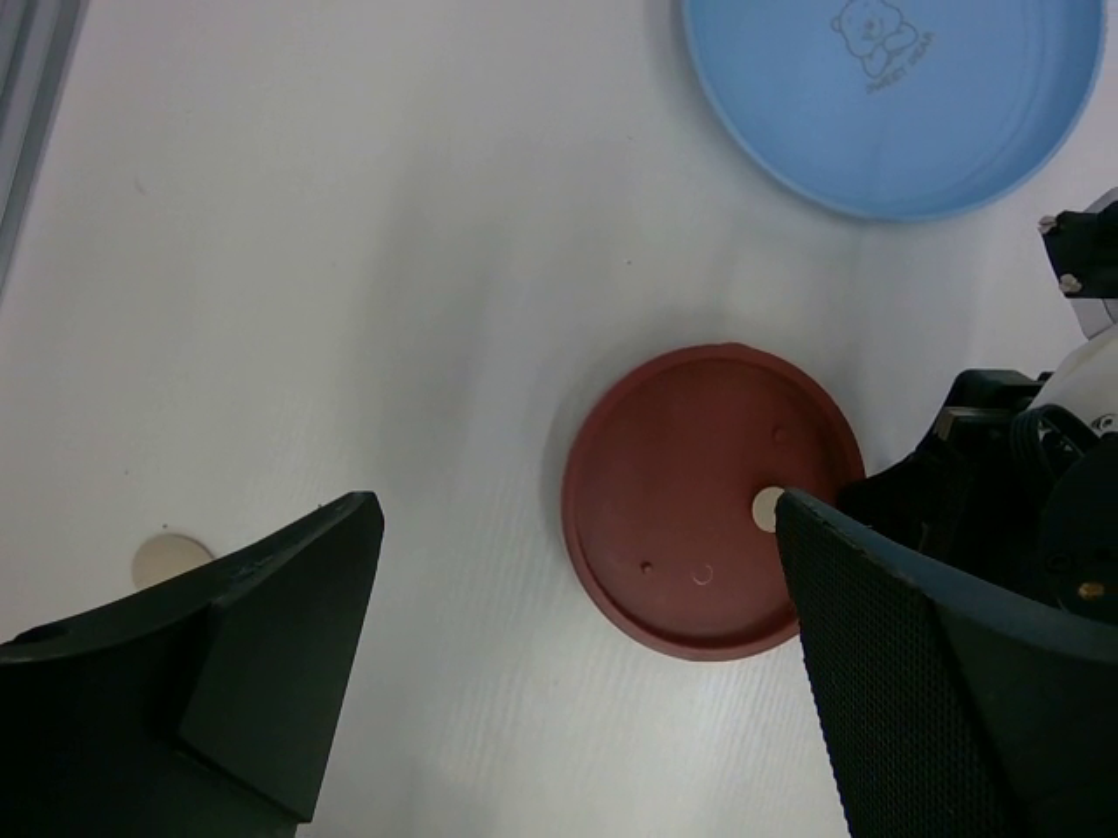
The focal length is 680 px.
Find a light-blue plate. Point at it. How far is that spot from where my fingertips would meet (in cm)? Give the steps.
Where the fingertips would meet: at (572, 508), depth ≈ 14.9 cm
Light-blue plate: at (898, 109), depth ≈ 32.7 cm
Ahead = object depth − fingertip depth = 32.7 − 14.9 = 17.8 cm
Right of the fingertips ≈ 15.9 cm
Down from the fingertips ≈ -17.0 cm
Distance = √(ahead² + right² + down²) = √(17.8² + 15.9² + (-17.0)²) = 29.3 cm
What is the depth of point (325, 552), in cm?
12.0
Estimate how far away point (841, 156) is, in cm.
32.4
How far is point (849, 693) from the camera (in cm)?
10.9
